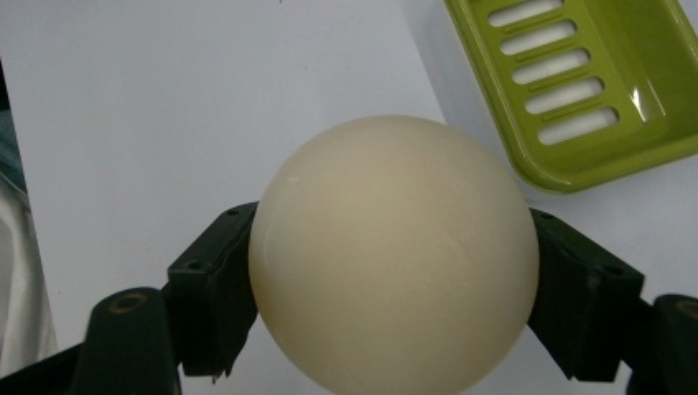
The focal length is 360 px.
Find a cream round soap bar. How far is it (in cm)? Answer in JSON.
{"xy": [394, 244], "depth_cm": 6.9}
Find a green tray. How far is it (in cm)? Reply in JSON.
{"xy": [590, 86], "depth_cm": 18.4}
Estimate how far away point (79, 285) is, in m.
0.19
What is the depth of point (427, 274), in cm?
6.9
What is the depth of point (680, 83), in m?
0.16
